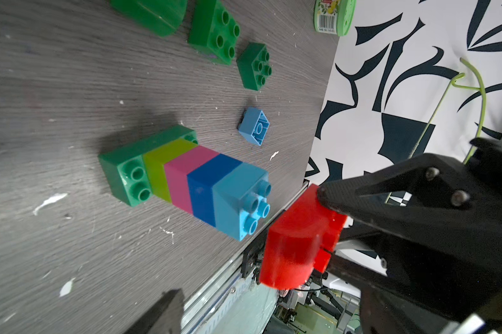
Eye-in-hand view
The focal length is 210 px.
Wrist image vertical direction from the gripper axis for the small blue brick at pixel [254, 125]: up
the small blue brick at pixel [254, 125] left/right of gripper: left
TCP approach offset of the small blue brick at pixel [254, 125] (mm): 187
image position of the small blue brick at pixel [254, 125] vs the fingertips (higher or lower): higher
